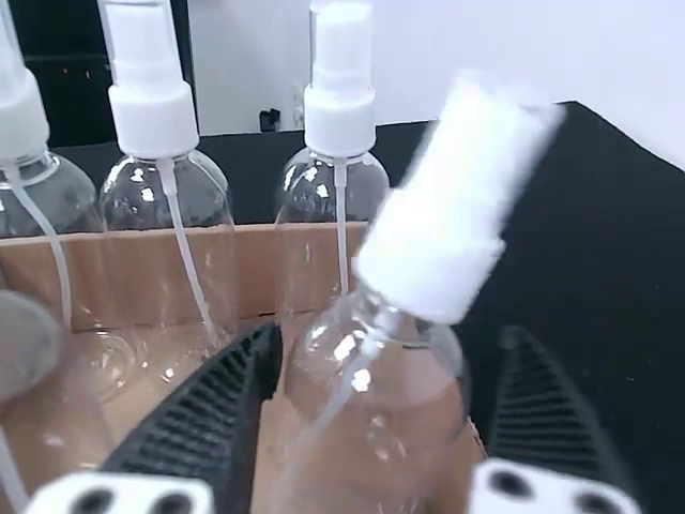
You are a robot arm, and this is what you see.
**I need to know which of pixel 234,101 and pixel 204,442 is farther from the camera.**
Pixel 234,101

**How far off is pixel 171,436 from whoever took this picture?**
About 0.088 meters

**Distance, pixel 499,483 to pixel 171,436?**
About 0.056 meters

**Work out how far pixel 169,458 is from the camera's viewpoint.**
About 0.084 meters

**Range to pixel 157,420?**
About 0.091 meters

